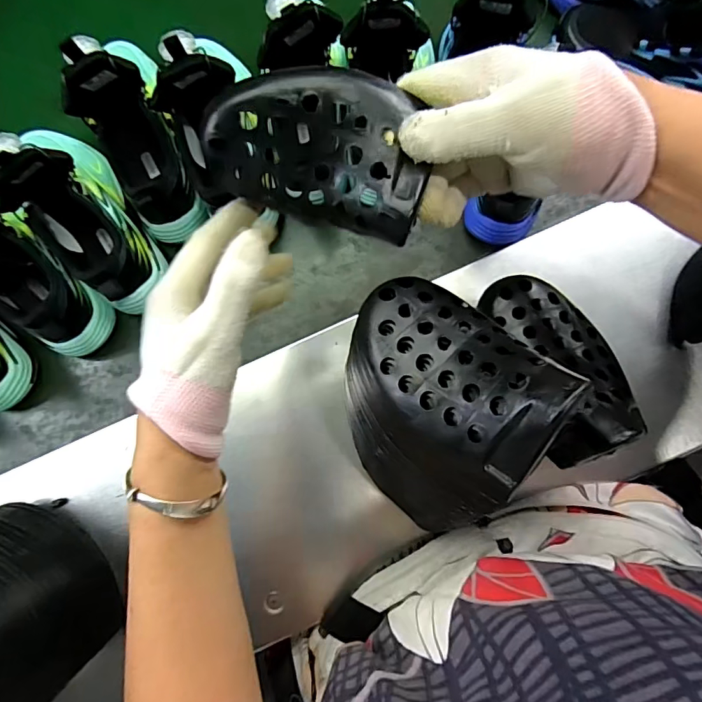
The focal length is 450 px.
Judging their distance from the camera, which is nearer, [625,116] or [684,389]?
[625,116]

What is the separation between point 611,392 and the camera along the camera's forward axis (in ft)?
0.90

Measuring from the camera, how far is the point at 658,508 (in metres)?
0.39

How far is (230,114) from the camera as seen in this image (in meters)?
0.23

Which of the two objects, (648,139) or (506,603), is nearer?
(648,139)

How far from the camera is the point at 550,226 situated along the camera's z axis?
45.1 centimetres

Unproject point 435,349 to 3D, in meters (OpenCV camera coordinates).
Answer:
(0.044, -0.001, 0.238)

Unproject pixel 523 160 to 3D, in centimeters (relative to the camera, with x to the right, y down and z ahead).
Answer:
(8.2, -9.0, 21.4)

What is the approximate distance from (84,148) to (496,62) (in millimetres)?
437

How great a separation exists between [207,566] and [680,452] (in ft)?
1.30

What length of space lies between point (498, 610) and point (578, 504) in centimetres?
17.4

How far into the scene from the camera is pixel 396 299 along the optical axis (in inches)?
10.00

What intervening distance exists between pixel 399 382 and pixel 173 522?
0.14 metres

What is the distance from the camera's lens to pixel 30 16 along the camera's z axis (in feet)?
1.99

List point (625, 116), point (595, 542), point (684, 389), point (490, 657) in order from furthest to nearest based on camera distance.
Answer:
point (684, 389) → point (595, 542) → point (490, 657) → point (625, 116)

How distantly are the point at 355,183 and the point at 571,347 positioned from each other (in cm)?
17.1

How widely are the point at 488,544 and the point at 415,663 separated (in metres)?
0.12

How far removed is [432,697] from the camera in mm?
219

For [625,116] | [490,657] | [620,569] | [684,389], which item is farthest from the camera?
[684,389]

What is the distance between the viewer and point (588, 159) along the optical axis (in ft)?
0.69

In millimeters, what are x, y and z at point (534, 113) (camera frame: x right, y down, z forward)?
(80, -104, 198)

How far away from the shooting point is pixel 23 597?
33.1cm
